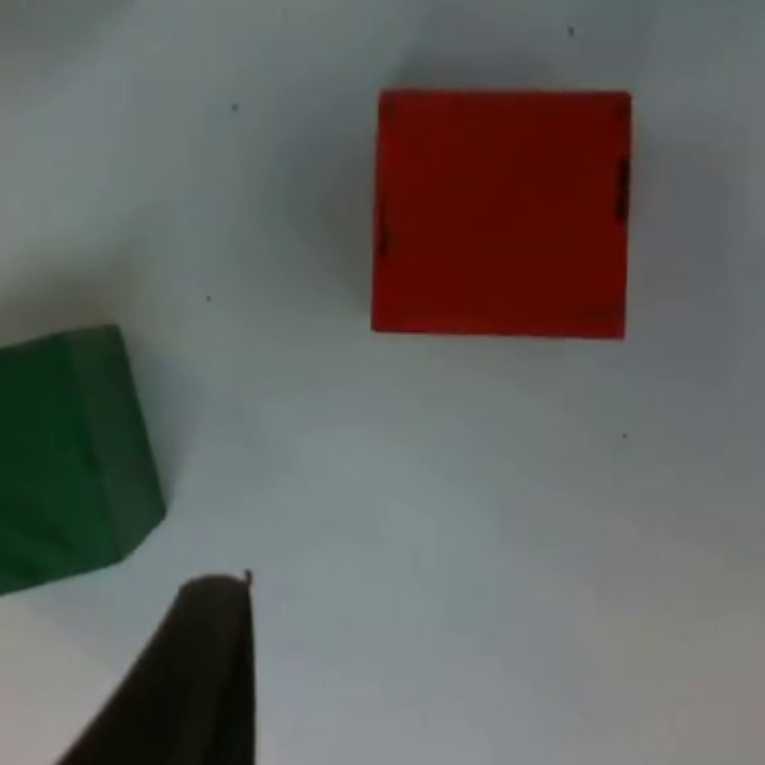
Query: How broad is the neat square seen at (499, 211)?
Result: About 4.9 cm across.
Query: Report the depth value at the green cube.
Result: Estimated at 24.8 cm.
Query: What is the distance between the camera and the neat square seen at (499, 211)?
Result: It's about 24.0 cm away.
